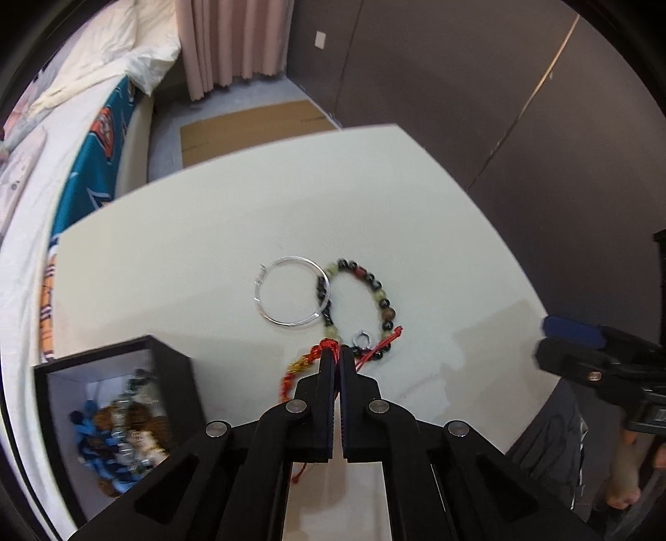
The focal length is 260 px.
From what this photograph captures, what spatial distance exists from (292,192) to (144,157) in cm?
80.6

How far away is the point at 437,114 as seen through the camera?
0.563 meters

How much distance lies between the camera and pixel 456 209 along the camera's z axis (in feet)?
0.775

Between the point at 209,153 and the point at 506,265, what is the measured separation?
1.046 m

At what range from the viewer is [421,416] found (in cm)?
15.1

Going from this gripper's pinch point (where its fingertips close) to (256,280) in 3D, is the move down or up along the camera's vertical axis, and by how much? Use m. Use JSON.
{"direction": "up", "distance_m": 0.041}

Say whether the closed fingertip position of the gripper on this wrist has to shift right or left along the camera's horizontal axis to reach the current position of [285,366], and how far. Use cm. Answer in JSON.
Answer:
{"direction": "left", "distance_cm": 3.1}

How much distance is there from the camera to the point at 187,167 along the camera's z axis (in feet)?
2.574

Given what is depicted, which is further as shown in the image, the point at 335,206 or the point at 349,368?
the point at 335,206

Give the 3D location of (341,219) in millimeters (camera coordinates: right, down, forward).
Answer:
(6, -58, 207)

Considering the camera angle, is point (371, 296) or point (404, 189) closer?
point (371, 296)

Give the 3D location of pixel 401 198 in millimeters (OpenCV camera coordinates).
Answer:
(63, -86, 229)

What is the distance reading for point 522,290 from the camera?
0.208 m

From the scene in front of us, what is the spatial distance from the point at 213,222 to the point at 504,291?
10.46 inches

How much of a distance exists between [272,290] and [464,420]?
168mm

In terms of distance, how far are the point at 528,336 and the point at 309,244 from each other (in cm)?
21.7

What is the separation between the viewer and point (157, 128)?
2.838ft

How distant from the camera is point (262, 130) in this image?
0.923m

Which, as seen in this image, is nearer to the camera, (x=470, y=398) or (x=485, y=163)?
(x=470, y=398)

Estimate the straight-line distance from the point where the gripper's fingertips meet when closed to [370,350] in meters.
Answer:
0.041

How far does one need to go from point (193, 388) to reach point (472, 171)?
2.379 feet

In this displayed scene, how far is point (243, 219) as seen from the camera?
0.192 m

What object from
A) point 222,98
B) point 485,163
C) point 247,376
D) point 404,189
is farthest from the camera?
point 222,98

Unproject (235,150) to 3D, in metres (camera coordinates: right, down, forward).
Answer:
(-0.390, -0.544, 0.849)

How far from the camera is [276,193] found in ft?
0.682

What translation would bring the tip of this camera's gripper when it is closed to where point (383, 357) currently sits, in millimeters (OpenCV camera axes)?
(33, 11, 35)

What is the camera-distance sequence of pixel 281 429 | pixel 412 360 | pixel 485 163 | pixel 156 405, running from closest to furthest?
pixel 281 429, pixel 156 405, pixel 412 360, pixel 485 163
